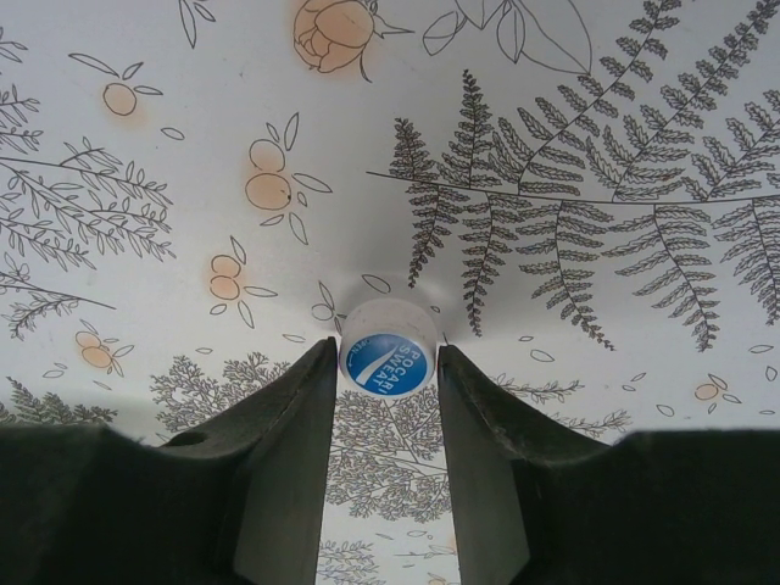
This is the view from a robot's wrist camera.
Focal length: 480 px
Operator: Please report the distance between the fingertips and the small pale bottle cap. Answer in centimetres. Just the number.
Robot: 1.5
